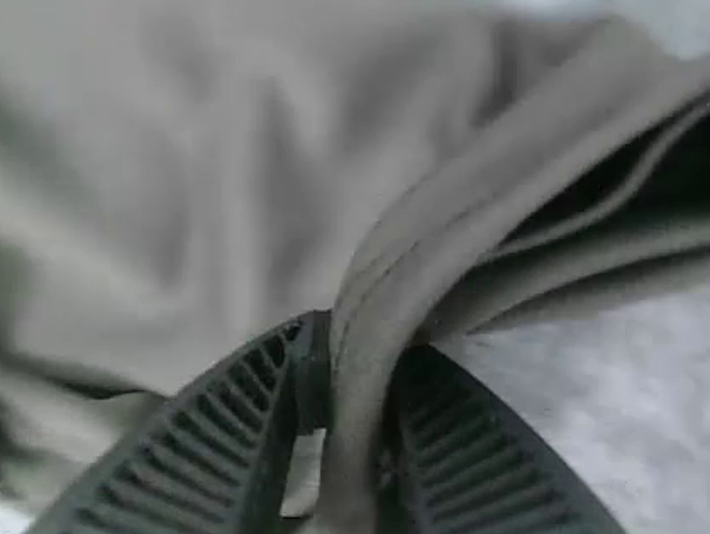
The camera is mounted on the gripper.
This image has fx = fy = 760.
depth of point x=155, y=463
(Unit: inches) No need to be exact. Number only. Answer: 4
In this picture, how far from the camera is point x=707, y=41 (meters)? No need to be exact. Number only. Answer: 0.16
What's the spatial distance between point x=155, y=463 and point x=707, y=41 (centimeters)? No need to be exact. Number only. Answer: 14
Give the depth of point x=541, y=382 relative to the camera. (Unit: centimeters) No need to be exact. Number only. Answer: 19
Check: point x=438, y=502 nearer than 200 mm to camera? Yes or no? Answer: Yes
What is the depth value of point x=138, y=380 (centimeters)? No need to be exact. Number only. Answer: 18
